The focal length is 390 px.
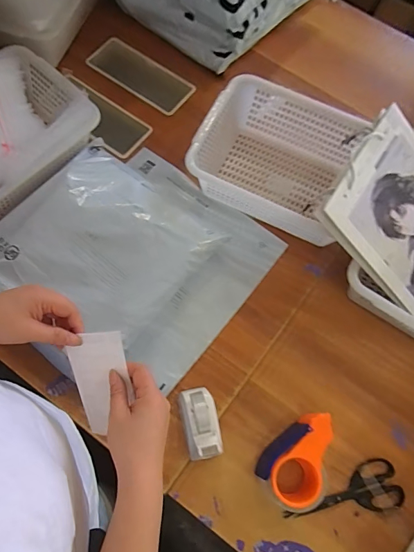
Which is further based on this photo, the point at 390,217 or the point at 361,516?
the point at 390,217

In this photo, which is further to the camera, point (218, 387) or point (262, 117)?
point (262, 117)

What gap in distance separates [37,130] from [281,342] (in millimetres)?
576

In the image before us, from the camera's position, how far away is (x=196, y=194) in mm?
819

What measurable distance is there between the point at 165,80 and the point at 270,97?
29.0cm

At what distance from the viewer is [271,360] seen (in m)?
0.70

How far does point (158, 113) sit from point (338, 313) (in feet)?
1.96

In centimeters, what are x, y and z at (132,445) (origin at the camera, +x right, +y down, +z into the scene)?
(-7.3, 16.7, 35.4)

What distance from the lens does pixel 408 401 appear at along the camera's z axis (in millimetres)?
698

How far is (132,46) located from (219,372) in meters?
0.83

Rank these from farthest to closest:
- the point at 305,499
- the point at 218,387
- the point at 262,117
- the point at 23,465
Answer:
the point at 262,117 > the point at 218,387 > the point at 305,499 > the point at 23,465

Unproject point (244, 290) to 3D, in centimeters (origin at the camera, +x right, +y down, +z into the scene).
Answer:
(7.0, 3.4, 74.9)

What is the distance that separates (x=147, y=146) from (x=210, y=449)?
2.121 feet

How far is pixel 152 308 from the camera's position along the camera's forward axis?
68.0 cm

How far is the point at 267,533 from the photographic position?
58.1 centimetres

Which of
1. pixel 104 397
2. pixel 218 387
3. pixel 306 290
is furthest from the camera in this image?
pixel 306 290

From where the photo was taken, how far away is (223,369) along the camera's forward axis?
685 mm

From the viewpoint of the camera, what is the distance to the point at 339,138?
844 mm

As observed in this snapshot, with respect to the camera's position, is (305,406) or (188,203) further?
(188,203)

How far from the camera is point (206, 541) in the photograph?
46.10 inches

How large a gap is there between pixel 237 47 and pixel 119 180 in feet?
1.38

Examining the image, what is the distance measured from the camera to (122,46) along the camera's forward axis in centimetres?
100.6

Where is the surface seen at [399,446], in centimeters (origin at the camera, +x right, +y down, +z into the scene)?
(33.0, 29.8, 65.9)
